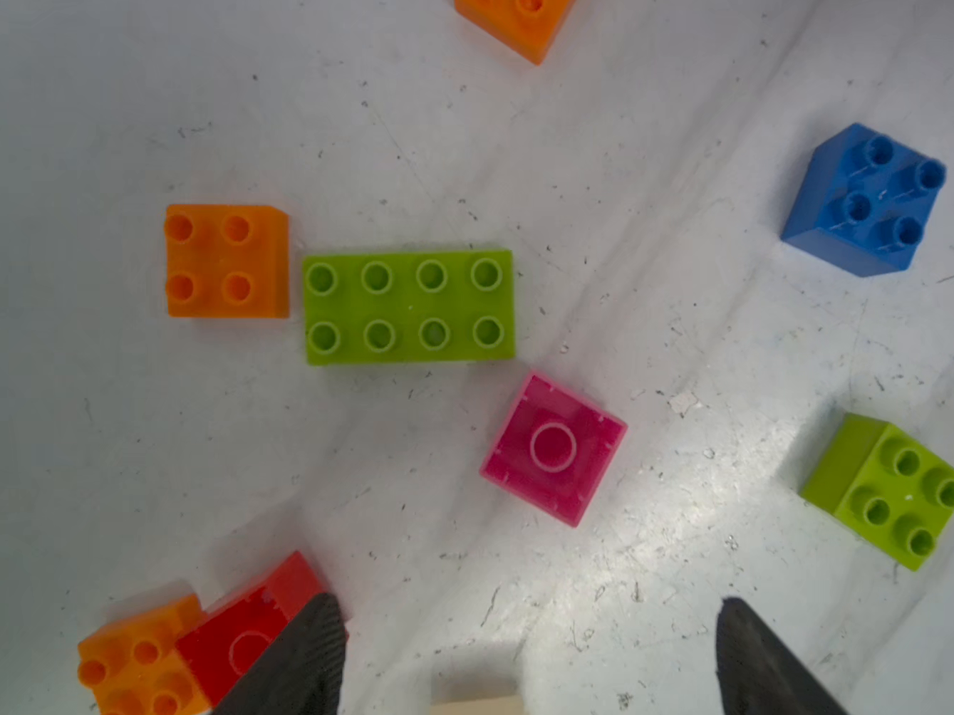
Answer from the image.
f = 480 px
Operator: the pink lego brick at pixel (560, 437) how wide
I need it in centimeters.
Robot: 3.0 centimeters
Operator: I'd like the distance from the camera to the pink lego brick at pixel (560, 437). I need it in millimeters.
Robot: 136 millimeters
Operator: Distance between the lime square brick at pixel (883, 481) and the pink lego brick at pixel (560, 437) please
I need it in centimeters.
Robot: 9.6 centimeters
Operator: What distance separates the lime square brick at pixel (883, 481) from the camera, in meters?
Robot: 0.141 meters
